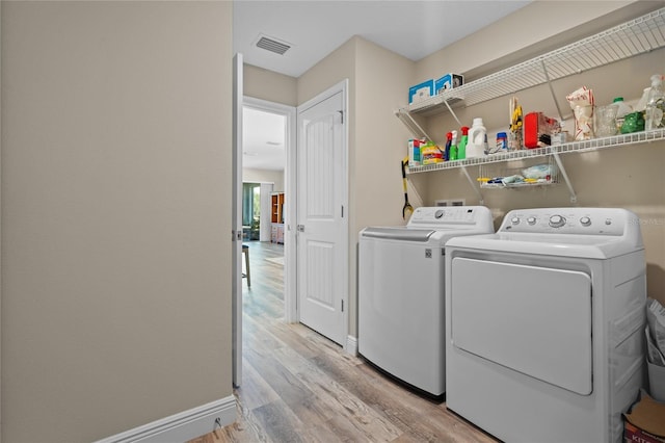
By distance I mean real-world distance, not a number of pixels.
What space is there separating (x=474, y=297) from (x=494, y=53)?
168cm

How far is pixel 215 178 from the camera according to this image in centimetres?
155

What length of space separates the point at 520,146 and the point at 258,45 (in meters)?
1.97

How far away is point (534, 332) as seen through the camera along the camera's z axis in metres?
1.29

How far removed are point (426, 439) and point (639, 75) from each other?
6.91ft

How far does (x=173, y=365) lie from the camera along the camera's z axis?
1.43 metres

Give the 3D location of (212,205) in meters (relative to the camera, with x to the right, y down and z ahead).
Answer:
(-0.58, -0.08, 1.54)

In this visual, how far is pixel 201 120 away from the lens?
1505mm

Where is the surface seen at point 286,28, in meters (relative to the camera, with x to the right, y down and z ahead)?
(-0.32, -1.35, 2.24)

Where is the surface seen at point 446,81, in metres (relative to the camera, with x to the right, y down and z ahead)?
(0.81, -1.00, 2.28)

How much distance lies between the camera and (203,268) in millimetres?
1515

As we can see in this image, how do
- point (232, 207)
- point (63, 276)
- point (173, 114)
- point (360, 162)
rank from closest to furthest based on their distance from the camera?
point (63, 276) → point (173, 114) → point (232, 207) → point (360, 162)

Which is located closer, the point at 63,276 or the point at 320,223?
the point at 63,276

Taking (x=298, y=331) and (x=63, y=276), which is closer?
(x=63, y=276)

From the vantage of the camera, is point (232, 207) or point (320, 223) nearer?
point (232, 207)

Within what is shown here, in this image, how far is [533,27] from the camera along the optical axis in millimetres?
1955

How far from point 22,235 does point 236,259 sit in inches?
34.4

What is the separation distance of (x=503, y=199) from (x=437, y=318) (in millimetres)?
1045

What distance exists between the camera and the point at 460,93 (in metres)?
2.20

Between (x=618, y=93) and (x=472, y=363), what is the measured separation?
163 centimetres

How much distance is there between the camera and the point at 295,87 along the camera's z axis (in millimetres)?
3041

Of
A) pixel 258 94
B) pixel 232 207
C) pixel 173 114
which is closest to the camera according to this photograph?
pixel 173 114

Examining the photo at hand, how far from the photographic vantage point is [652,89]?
1.47 m
